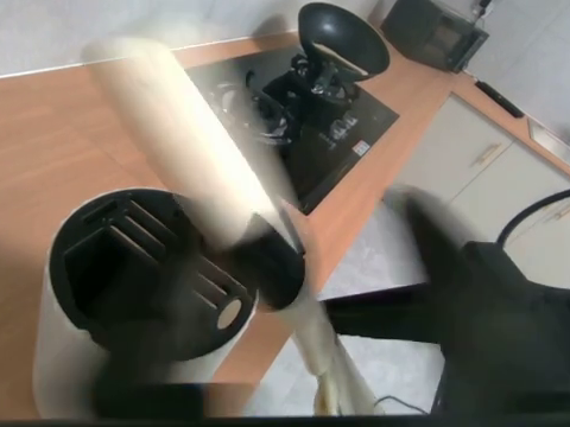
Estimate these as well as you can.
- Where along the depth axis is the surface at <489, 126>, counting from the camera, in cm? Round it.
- Around 190 centimeters.
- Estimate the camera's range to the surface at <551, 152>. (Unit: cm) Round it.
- Around 183 centimeters.
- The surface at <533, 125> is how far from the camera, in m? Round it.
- Around 1.96 meters.
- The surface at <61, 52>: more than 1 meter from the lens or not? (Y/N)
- N.
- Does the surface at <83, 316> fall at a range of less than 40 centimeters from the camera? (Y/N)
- Y.
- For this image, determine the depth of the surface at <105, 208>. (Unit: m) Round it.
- Around 0.26 meters.
